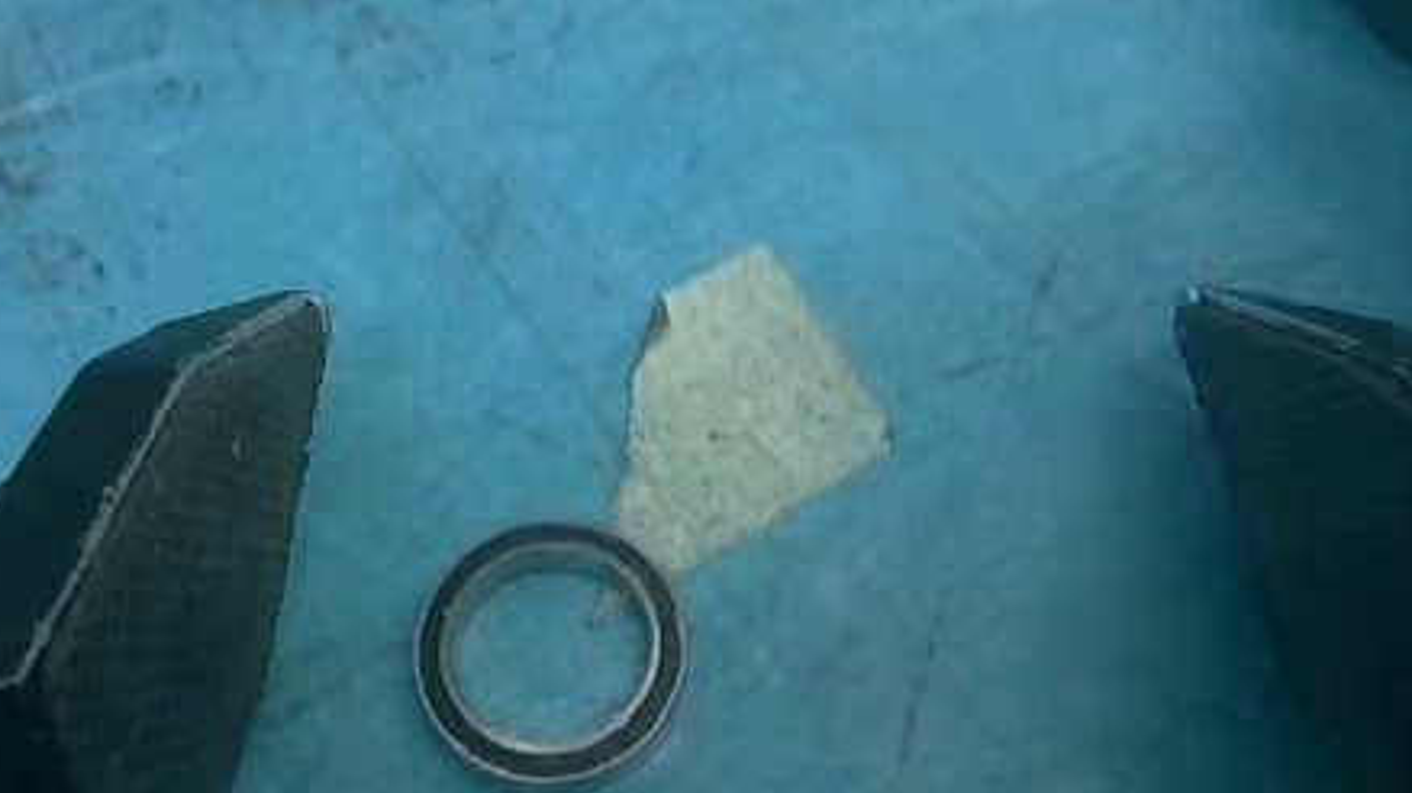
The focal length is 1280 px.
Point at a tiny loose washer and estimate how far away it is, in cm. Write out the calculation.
Location: (549, 652)
Endpoints: (417, 655), (685, 655)
Size in the image = 685 - 417 = 268 px
True size ≈ 2.0 cm
Depth = focal length * true size / size in the image = 1280 * 2.0 / 268 = 9.6 cm
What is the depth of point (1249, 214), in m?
0.123
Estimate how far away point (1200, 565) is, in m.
0.100
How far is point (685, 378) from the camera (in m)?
0.114
